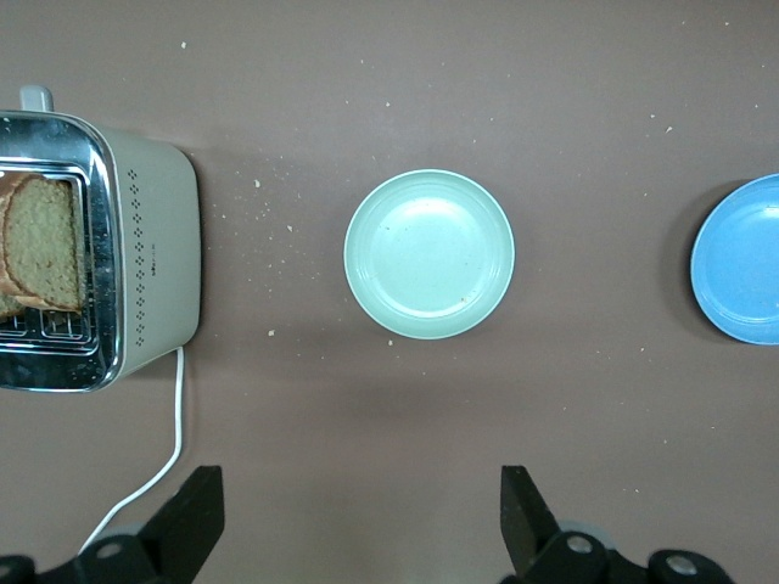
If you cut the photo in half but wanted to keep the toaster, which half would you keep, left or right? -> left
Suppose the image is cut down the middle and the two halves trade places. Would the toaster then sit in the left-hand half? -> no
